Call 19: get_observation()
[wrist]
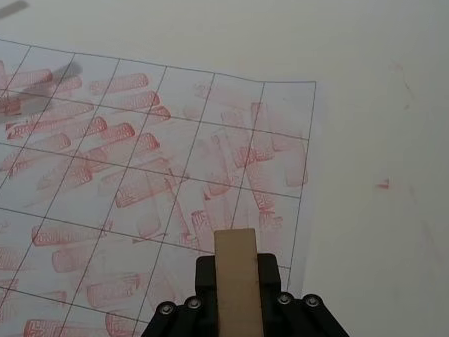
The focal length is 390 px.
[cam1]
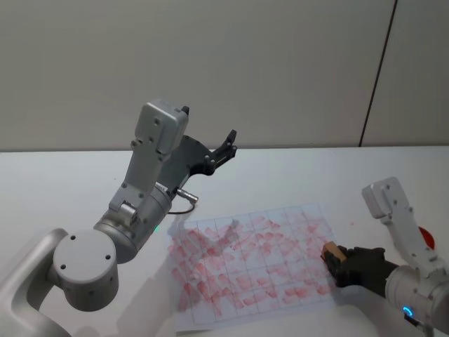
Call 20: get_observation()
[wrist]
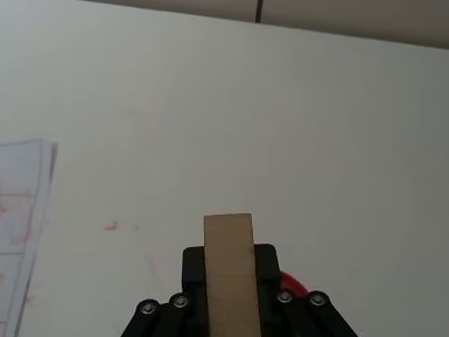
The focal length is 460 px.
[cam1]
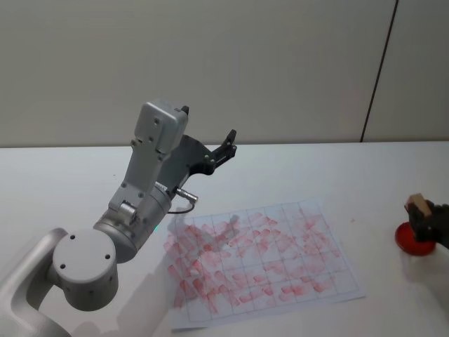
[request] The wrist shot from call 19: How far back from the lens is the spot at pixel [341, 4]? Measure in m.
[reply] Approx. 0.268 m.
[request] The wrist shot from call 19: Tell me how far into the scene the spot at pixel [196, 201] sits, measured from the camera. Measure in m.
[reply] Approx. 0.207 m.
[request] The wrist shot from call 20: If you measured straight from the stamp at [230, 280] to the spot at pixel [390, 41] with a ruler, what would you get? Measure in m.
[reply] Approx. 0.308 m.
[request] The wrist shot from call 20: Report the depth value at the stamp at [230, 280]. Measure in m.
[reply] Approx. 0.154 m.
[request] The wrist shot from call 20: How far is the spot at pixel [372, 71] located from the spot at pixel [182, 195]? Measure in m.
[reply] Approx. 0.189 m.
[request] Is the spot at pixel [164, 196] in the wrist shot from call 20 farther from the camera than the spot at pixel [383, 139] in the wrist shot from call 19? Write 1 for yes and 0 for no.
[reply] 1
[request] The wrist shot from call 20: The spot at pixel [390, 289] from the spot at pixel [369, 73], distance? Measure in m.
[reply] Approx. 0.174 m.
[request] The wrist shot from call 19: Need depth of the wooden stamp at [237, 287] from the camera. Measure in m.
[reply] Approx. 0.152 m.
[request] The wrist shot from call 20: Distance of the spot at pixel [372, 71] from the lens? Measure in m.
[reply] Approx. 0.365 m.
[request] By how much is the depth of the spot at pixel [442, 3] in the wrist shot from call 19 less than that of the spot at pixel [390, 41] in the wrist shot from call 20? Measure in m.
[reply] 0.119 m.
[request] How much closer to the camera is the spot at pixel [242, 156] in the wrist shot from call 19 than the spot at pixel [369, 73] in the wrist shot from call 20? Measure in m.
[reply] 0.144 m.
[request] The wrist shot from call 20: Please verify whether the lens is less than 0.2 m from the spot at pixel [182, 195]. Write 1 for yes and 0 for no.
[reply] 0
